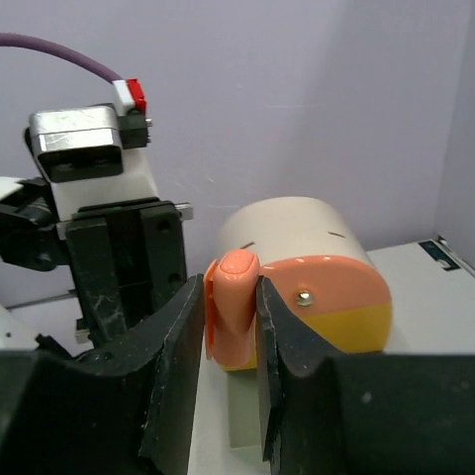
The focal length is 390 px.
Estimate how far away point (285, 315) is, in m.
0.103
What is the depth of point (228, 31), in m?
0.629
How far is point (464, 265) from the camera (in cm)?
77.9
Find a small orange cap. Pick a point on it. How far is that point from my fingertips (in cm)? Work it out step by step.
Where the fingertips would meet: pixel (231, 286), depth ≈ 14.9 cm
Small orange cap: pixel (230, 322), depth ≈ 13.9 cm
Forward = object depth − fingertip depth = 13.9 − 14.9 = -1.0 cm
Right of the fingertips ≈ 0.0 cm
Down from the fingertips ≈ 1.2 cm
Straight-line distance = √(forward² + right² + down²) = √((-1.0)² + 0.0² + 1.2²) = 1.6 cm
